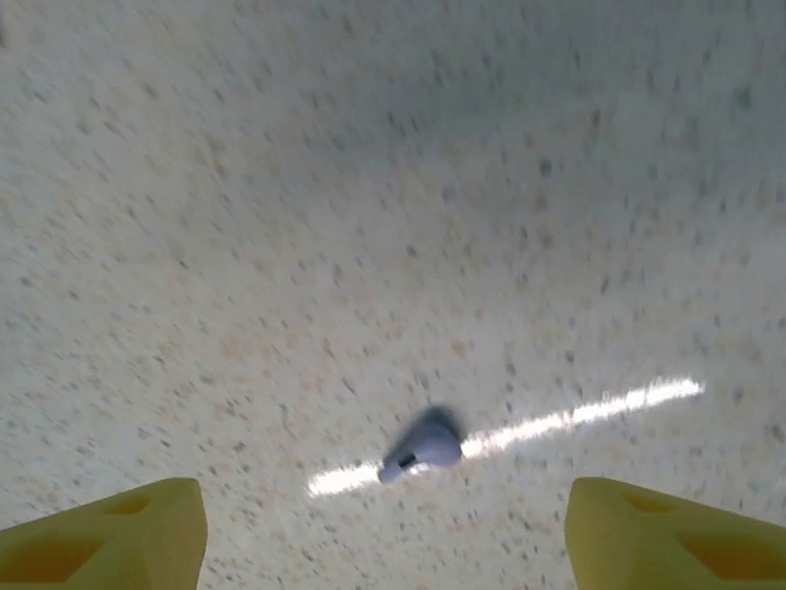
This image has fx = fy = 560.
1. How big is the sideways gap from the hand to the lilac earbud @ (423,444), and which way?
right by 14 millimetres
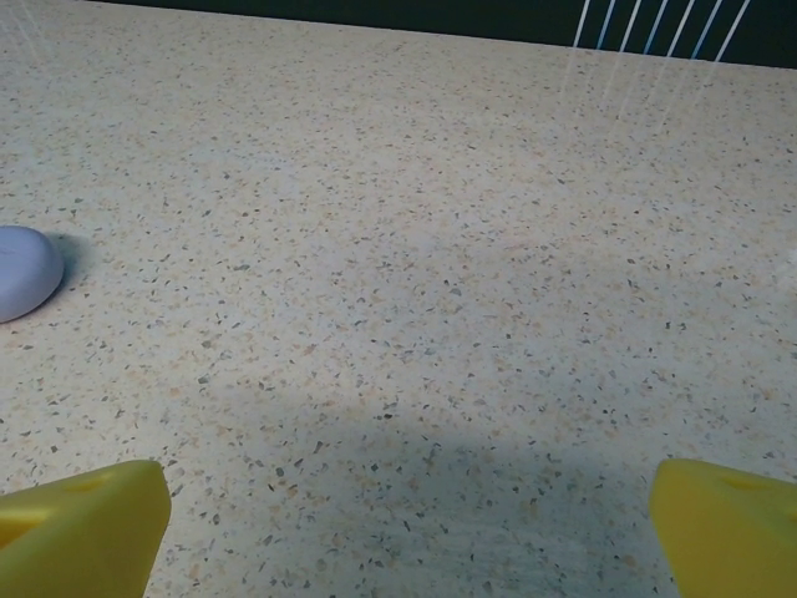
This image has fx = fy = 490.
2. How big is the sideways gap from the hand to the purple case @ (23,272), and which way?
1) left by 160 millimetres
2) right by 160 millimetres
1
